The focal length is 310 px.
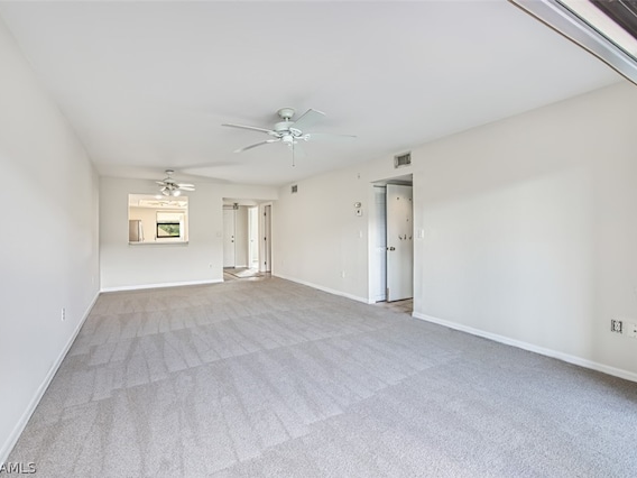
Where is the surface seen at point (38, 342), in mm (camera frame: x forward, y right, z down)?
(2217, -2041, 756)

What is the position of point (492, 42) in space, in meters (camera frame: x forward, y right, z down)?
(1.95, 1.10, -1.24)

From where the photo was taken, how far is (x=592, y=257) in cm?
271

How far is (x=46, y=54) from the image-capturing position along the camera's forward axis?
201cm

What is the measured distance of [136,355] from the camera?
9.92ft

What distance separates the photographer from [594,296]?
2.70 meters

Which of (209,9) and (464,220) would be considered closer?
(209,9)

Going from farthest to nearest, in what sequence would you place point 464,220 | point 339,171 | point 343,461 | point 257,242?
point 257,242
point 339,171
point 464,220
point 343,461

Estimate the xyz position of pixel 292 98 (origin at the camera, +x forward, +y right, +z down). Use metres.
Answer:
(2.70, -0.23, -1.24)

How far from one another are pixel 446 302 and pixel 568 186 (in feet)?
6.00

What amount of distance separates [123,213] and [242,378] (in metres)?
5.54

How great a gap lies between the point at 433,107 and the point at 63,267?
12.8 feet

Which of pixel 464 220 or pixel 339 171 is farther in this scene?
pixel 339 171

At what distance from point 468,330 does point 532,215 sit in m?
1.49

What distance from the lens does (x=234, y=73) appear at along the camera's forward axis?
2284 mm

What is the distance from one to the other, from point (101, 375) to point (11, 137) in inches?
75.6

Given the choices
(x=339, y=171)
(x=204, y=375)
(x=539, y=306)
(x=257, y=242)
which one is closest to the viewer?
(x=204, y=375)

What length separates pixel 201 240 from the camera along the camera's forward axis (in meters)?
7.32

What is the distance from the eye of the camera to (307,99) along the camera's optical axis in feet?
8.95

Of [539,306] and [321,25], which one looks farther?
[539,306]

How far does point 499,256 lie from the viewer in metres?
3.38

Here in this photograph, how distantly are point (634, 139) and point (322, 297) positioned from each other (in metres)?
4.45

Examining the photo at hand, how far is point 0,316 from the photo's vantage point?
163cm
